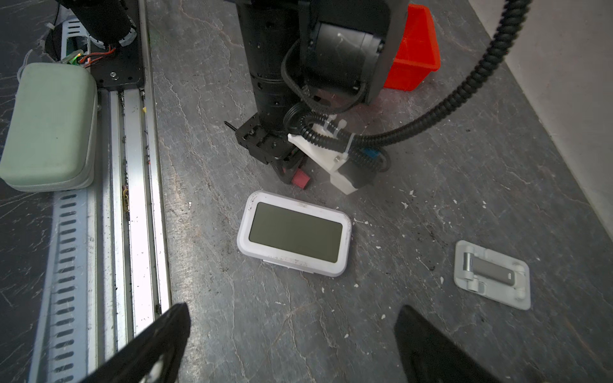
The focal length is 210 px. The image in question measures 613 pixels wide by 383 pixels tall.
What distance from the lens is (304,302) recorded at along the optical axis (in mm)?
278

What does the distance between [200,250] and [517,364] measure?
0.446 m

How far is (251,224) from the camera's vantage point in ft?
0.824

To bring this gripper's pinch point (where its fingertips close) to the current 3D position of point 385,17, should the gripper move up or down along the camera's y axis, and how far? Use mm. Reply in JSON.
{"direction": "up", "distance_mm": 136}

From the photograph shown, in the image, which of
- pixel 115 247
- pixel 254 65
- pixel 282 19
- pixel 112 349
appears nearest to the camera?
pixel 282 19

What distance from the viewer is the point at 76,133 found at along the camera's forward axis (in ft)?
0.861

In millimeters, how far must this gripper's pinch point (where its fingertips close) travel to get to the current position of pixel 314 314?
208

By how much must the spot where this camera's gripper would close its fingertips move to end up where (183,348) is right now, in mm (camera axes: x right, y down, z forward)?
(-45, 10, -7)

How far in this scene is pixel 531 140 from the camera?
15.91 inches

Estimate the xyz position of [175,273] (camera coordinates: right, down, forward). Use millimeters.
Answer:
(-152, 99, 270)

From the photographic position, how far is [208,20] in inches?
15.64

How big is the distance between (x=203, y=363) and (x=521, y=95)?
697 mm

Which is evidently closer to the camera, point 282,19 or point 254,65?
point 282,19

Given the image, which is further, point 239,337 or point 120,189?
point 120,189

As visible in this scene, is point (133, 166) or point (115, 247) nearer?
point (115, 247)

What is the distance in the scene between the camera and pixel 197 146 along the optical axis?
32.3cm

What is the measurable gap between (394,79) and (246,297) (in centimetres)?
40.3

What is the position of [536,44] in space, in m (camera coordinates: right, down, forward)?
(0.479, -0.269, 0.427)

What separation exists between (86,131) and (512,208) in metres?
0.640

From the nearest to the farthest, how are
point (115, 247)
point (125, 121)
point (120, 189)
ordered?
point (115, 247), point (120, 189), point (125, 121)

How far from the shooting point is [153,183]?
0.981 ft

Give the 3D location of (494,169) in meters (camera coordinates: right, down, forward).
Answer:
(0.348, -0.031, 0.375)

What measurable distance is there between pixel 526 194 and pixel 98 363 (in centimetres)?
64.7

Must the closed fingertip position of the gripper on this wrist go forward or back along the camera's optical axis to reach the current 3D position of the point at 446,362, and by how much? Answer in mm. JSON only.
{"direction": "back", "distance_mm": 28}

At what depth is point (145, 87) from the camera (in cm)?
34.2

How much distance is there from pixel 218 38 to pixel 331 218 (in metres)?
0.364

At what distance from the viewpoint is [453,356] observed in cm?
6.6
